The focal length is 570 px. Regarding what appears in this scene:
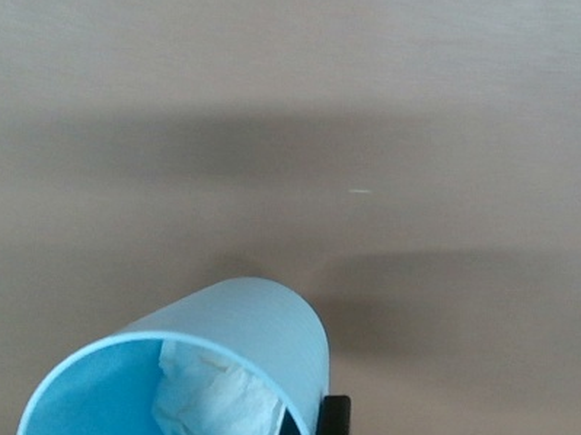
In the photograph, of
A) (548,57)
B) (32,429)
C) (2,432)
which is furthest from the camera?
(2,432)

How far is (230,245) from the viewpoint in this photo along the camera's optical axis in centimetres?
26.4

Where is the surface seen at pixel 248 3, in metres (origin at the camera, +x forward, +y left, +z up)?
(0.233, 0.017, 0.088)

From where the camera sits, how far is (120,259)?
0.911 ft

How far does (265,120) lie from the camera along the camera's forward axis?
245mm

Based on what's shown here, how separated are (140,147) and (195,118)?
30 millimetres

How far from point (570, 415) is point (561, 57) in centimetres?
16.3

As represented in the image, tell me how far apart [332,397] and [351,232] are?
0.104 metres

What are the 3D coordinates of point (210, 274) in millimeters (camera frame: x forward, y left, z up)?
(270, 37, -27)

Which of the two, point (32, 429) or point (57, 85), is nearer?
point (32, 429)

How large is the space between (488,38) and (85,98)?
0.573ft

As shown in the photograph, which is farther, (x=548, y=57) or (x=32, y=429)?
(x=548, y=57)

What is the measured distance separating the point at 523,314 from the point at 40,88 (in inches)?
9.37

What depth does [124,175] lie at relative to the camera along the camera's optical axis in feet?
0.871

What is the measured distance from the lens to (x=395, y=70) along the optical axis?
227 millimetres

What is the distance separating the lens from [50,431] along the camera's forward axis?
160mm

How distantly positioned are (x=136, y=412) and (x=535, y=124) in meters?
0.187

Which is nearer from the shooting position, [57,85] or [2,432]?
[57,85]

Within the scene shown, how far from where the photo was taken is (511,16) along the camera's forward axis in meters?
0.212

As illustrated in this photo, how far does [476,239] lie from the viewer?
23.8 centimetres

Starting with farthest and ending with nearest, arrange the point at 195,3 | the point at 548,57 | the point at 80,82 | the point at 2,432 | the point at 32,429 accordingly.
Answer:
1. the point at 2,432
2. the point at 80,82
3. the point at 195,3
4. the point at 548,57
5. the point at 32,429

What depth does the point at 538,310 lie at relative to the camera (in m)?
0.241

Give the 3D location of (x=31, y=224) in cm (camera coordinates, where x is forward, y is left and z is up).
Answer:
(28.3, 12.2, -0.3)
